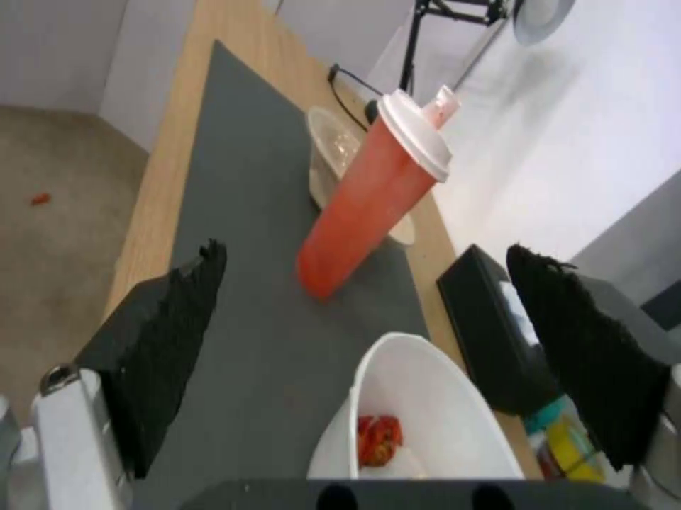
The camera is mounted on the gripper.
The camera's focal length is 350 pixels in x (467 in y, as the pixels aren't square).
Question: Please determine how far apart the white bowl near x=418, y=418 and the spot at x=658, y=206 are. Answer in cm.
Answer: around 56.9 cm

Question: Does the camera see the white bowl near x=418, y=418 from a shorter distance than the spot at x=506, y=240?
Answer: yes

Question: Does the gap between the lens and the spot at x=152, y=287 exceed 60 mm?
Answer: yes

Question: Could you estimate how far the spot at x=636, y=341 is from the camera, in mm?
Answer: around 76 mm

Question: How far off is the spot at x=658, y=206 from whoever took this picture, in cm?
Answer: around 60.0 cm

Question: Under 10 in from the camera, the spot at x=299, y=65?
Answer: no

